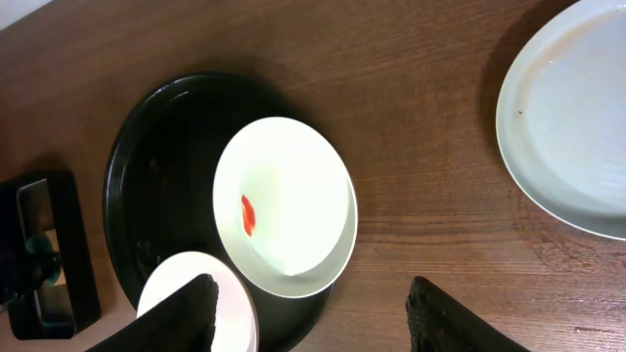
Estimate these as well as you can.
[request] From what the wrist cam shows, up or down to be dead-on the round white shallow plate at (x=561, y=102)?
(A) down
(B) up
[reply] (B) up
[request] How far laterally do the gripper fingers have to travel to be aligned with the round white shallow plate at (x=561, y=102)?
(A) left by 204 mm
(B) right by 204 mm
[reply] (B) right by 204 mm
[request] How far must the jaws travel forward to reach the level of the round white shallow plate at (x=561, y=102)?
(A) 409 mm
(B) 187 mm
(C) 893 mm
[reply] (B) 187 mm
